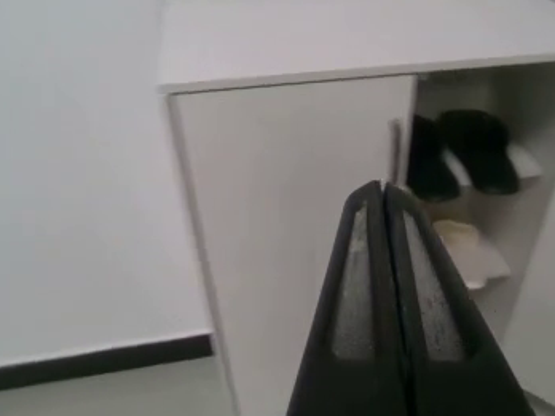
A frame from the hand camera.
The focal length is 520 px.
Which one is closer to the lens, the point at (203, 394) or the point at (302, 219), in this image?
the point at (302, 219)

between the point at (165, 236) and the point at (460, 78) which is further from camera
the point at (165, 236)

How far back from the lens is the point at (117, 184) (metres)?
0.906 m

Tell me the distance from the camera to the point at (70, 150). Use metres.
0.860 m

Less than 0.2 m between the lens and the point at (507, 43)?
nope

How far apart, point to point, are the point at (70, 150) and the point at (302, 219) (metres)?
0.433 m

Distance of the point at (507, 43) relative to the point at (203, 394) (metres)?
0.923 m

